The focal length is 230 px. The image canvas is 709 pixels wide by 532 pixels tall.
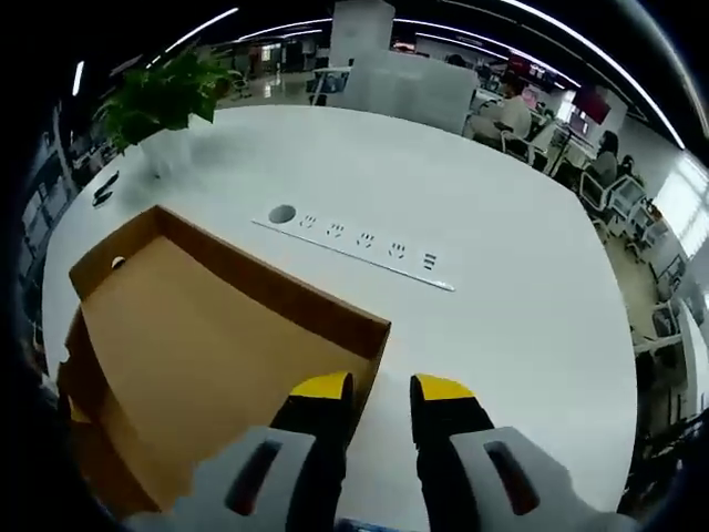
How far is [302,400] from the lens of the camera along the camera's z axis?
78 mm

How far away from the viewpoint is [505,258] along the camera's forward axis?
31.2 cm

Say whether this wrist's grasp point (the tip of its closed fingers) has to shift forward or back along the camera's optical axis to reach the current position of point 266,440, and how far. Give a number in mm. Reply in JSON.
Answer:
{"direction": "back", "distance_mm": 76}

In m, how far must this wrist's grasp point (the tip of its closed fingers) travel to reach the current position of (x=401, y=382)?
0.087

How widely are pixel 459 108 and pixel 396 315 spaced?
754 mm

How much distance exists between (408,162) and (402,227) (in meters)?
0.213

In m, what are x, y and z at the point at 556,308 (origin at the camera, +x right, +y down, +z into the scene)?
(0.273, 0.058, 0.267)

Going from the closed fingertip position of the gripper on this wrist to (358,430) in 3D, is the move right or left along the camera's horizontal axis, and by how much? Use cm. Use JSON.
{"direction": "left", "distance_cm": 2.5}

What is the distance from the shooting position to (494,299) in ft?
0.869

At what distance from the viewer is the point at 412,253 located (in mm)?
296

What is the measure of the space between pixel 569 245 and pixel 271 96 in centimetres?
514.8

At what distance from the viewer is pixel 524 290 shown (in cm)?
28.0

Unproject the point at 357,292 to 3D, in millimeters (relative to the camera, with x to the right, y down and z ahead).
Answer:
(-18, 24, 253)

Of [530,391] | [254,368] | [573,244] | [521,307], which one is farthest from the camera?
[573,244]

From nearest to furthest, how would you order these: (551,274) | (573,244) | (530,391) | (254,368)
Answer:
(254,368) < (530,391) < (551,274) < (573,244)

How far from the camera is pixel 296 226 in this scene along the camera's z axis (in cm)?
30.2

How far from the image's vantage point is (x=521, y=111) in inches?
59.89

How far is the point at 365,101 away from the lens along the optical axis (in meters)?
0.703

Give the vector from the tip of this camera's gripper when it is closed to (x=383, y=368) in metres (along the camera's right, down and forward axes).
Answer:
(-0.002, 0.037, 0.077)

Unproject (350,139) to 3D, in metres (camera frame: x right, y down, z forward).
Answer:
(-0.056, -0.318, 0.503)

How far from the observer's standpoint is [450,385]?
91 mm

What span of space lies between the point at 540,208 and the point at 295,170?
539 mm

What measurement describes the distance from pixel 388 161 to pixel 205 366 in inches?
18.07

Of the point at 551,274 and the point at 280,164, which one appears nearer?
the point at 551,274

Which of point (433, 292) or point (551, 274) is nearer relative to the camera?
point (433, 292)

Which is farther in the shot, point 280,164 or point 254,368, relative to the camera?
point 280,164

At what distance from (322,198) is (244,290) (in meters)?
0.221
